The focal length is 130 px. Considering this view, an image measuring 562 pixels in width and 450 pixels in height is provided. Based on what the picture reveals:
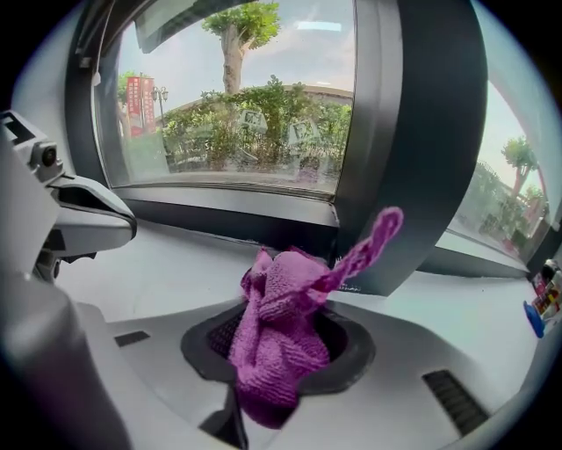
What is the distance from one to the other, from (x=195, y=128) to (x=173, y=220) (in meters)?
0.178

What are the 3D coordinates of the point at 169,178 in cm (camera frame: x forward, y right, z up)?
(25.8, -27.4, 12.0)

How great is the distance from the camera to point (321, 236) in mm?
148

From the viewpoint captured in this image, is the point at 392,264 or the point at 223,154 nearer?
the point at 392,264

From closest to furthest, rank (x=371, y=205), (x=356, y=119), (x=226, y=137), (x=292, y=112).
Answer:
(x=371, y=205) < (x=356, y=119) < (x=292, y=112) < (x=226, y=137)

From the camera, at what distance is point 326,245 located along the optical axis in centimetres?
15.3

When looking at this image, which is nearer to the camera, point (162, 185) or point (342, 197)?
point (342, 197)

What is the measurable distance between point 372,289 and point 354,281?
28mm

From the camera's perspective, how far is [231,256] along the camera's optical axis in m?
0.158

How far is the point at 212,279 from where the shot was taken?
0.131m

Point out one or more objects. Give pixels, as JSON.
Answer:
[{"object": "cloth", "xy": [279, 338]}]

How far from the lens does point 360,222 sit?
94mm

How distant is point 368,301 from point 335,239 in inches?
3.01

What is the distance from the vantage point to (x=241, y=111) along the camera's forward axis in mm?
167

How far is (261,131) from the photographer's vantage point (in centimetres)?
18.0

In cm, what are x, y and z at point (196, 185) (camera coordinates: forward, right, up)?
(22.2, -16.3, 8.2)

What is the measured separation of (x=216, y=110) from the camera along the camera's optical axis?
0.170 meters

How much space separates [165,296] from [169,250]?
0.077 metres
